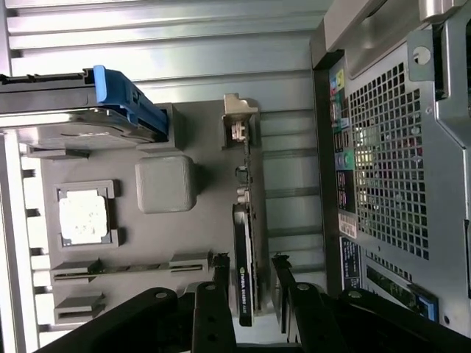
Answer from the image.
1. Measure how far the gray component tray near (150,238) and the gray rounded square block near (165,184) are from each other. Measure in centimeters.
15.8
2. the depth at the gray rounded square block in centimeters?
14.6
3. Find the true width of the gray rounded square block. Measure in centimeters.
2.9
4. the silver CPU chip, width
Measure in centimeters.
4.5
